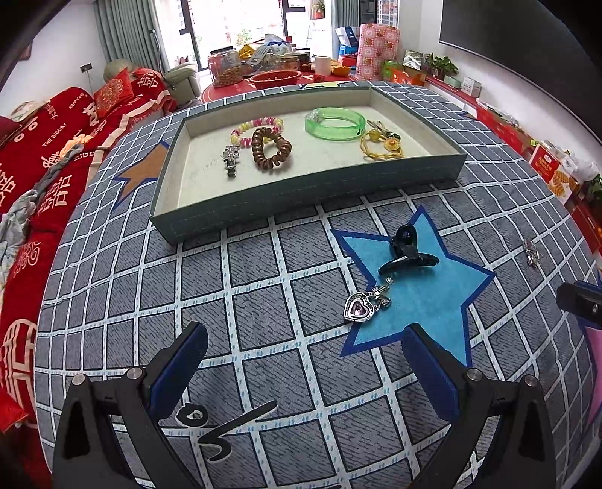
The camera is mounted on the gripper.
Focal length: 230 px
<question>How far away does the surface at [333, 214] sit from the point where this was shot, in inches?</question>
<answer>Looks like 6.9 inches.</answer>
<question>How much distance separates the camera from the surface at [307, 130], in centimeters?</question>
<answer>Around 24.5 centimeters.</answer>
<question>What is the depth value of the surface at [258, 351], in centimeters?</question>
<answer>Close to 12.5 centimeters.</answer>
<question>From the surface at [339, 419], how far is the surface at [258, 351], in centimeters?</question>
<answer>My estimate is 6.0 centimeters.</answer>
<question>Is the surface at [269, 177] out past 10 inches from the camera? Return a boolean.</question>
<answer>False</answer>
